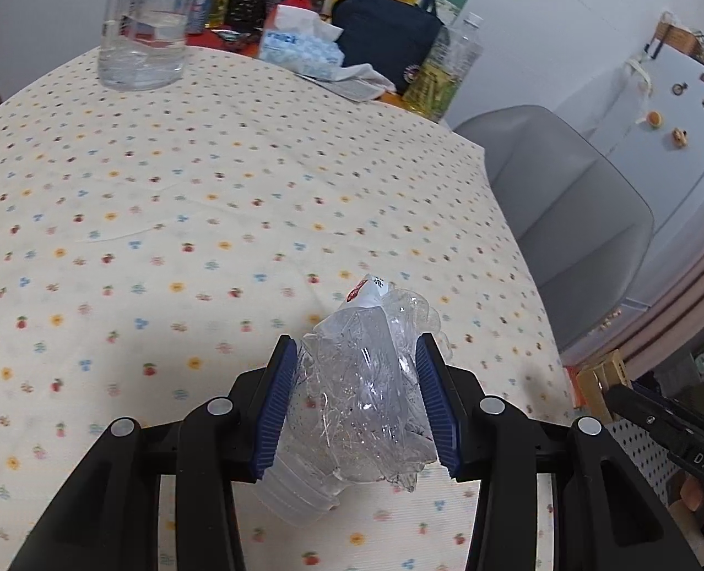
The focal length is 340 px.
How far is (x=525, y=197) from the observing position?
0.603 m

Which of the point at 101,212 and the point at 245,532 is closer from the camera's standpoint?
the point at 245,532

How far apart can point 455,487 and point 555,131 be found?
686mm

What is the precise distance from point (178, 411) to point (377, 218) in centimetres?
22.9

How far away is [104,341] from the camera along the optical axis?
0.476 ft

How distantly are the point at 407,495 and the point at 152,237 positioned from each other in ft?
0.730

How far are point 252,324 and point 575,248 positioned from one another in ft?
1.937

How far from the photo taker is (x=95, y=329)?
0.145 metres

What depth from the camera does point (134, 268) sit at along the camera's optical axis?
0.177 meters

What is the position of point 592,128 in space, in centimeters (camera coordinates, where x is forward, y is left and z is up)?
(92.1, -89.7, 56.0)

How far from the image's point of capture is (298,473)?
110 millimetres

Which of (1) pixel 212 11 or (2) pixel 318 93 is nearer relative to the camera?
(2) pixel 318 93

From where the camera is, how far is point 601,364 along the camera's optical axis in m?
0.179

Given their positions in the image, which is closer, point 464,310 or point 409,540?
point 409,540

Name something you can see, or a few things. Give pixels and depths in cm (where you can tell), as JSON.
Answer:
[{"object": "tissue pack", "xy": [299, 46], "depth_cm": 43.3}, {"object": "box", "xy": [600, 382], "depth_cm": 18.2}, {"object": "crushed clear plastic bottle", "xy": [363, 401]}, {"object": "flowered tablecloth", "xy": [134, 214], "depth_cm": 19.8}, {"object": "large clear water jug", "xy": [151, 16]}, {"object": "dark blue bag", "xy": [388, 38], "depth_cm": 50.8}]

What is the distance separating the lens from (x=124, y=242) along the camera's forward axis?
184mm

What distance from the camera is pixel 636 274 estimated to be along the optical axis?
0.433 meters

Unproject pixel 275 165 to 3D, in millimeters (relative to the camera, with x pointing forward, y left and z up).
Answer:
(290, 70, 108)
